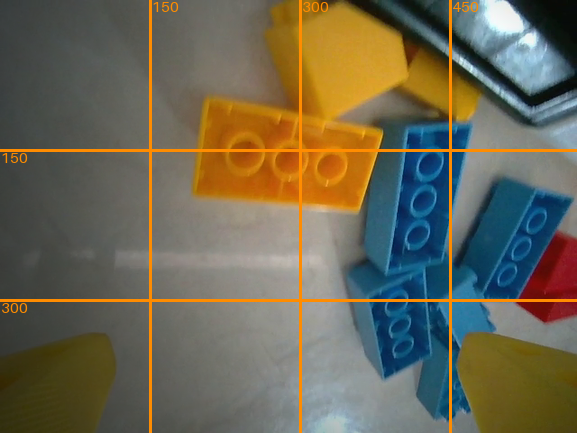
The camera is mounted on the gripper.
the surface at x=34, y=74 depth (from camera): 10.6 centimetres.
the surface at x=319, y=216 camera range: 16.0 centimetres.
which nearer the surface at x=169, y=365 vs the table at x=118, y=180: The table at x=118, y=180.
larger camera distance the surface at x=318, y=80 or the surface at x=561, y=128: The surface at x=561, y=128.
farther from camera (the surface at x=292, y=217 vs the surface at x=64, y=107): The surface at x=292, y=217.
